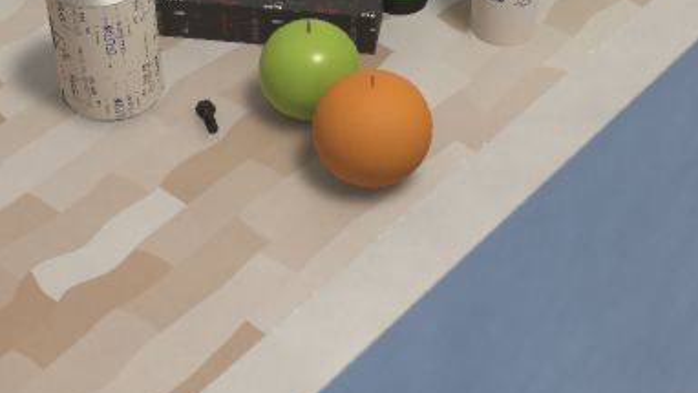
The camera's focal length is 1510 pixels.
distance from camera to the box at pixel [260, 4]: 1.128 m
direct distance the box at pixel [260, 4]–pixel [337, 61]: 0.110 m
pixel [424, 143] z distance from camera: 1.009 m
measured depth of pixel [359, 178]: 1.008 m
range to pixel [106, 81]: 1.059 m
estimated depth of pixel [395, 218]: 1.019 m
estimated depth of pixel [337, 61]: 1.049 m
